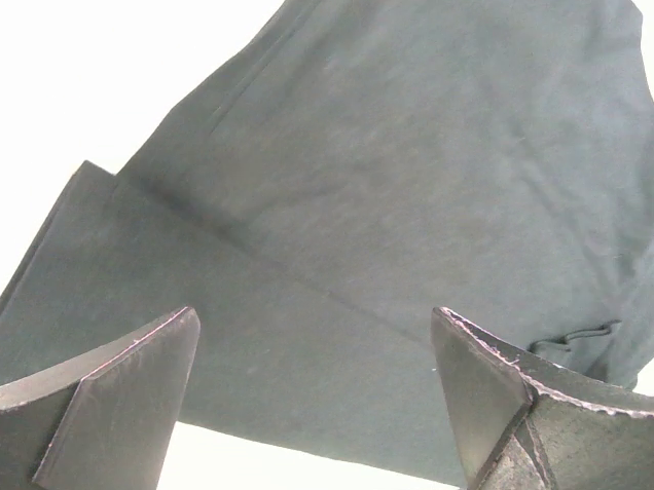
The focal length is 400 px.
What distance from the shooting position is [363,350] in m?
0.273

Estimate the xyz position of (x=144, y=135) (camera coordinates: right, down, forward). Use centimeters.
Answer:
(-7.5, -4.5, 16.6)

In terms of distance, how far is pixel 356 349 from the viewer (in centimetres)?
27.0

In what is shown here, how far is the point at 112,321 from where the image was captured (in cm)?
18.8

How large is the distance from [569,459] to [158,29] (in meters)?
0.182

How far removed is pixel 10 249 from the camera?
6.26 inches

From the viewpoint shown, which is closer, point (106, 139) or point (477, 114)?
point (106, 139)

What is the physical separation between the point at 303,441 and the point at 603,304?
13.81 inches

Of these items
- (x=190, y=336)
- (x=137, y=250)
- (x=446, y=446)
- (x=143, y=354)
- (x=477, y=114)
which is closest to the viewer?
(x=143, y=354)

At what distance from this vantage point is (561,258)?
347 millimetres

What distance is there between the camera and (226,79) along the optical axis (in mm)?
172

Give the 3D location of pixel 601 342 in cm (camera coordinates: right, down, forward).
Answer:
(31.9, 11.4, 45.4)

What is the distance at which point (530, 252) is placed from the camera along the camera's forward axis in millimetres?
322

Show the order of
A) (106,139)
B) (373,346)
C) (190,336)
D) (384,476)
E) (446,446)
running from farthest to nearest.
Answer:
(446,446), (384,476), (373,346), (106,139), (190,336)

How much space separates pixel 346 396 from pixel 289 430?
45 mm

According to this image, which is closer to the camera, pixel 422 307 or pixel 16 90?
pixel 16 90

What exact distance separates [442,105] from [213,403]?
0.217 metres

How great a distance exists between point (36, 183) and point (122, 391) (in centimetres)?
10.6

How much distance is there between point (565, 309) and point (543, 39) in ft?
0.841

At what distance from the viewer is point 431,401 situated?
33.5cm

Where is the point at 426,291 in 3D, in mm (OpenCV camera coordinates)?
(70, 33, 280)

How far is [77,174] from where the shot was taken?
160mm

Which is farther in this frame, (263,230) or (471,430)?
(263,230)
